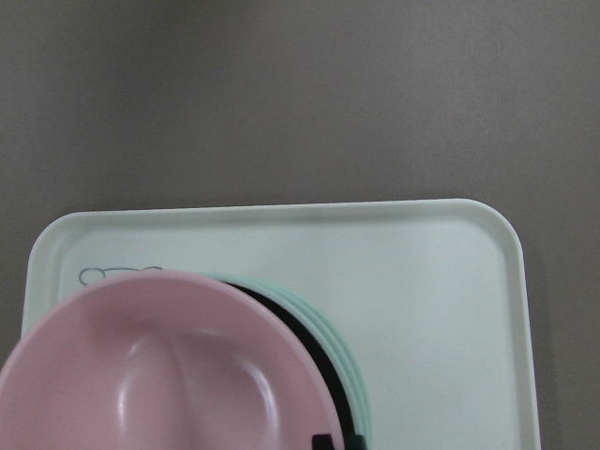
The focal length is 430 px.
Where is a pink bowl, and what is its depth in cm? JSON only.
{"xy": [168, 374], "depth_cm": 21.8}
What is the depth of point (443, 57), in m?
0.285
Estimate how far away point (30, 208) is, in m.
0.302
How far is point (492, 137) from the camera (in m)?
0.272
